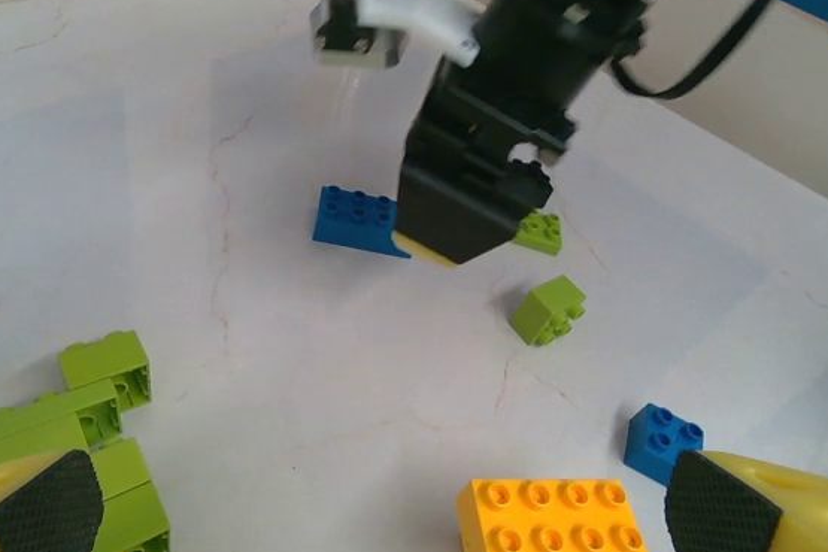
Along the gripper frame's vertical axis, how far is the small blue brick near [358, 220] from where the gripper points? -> Down by 2.3 inches
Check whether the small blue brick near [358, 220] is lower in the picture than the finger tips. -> No
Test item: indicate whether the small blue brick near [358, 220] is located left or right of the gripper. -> Left
